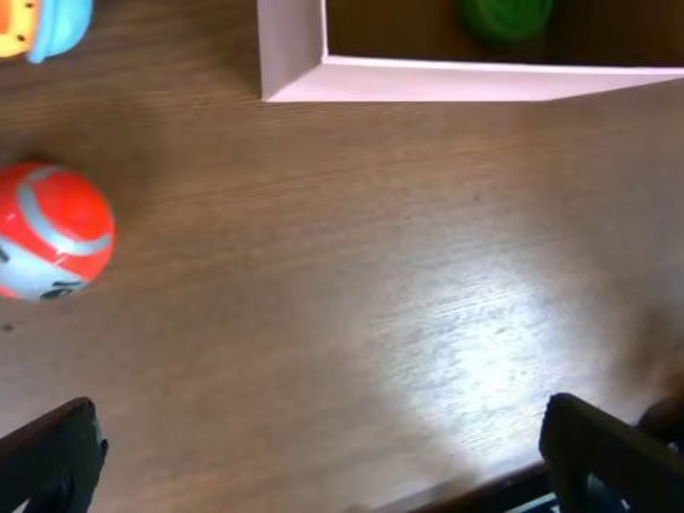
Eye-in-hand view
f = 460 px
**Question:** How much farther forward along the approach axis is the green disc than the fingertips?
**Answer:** about 21.4 cm

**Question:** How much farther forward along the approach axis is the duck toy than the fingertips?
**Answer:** about 12.8 cm

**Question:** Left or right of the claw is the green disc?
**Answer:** right

